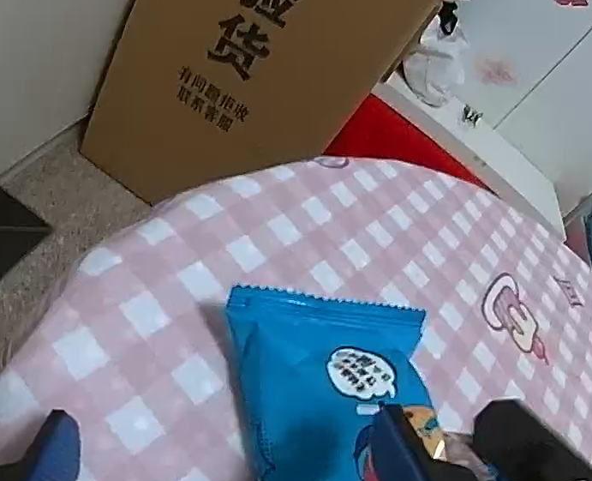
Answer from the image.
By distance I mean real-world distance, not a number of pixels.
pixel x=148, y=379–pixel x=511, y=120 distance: 1.57 metres.
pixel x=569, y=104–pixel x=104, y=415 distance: 1.60 metres.
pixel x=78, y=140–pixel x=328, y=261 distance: 1.09 metres.
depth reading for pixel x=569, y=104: 1.39 metres.
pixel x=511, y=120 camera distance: 1.48 metres.
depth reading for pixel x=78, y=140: 1.13 metres.
